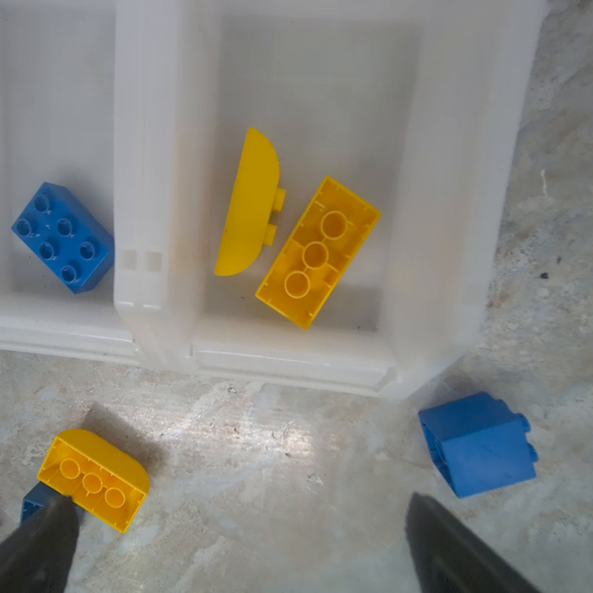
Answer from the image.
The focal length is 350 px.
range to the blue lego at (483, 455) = 0.177 m
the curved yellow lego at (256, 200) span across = 0.023 m
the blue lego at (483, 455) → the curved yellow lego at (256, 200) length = 0.164 m
